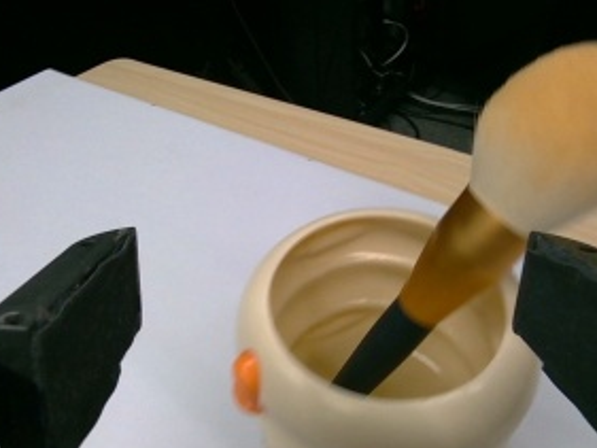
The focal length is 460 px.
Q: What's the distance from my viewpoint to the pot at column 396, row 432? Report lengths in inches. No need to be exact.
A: 5 inches
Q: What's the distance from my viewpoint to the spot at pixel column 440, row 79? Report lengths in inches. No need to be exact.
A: 69 inches
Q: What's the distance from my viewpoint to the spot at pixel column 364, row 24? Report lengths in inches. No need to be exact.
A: 55 inches
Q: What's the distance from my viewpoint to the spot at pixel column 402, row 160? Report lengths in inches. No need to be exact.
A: 16 inches
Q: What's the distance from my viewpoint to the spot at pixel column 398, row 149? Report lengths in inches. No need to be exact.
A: 16 inches
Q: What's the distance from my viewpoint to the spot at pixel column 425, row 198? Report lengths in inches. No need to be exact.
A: 14 inches
